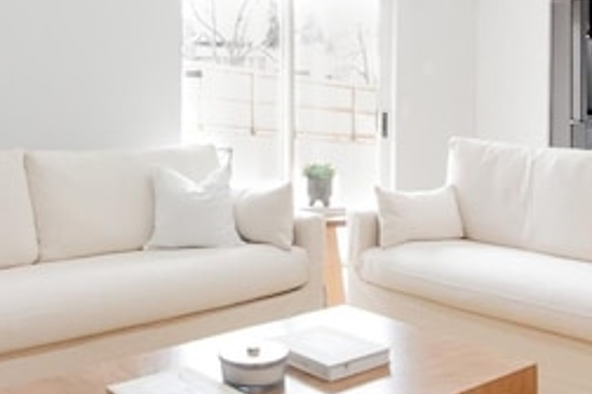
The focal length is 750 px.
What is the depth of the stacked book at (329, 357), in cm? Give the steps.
Edges: (281, 338), (386, 365)
Physical size ≈ 27.1 cm
Size in pixels = sqrt((386 - 281)^2 + (365 - 338)^2) = 108 px
Depth = focal length * physical size / size in pixels = 750 * 27.1 / 108 = 188.2 cm
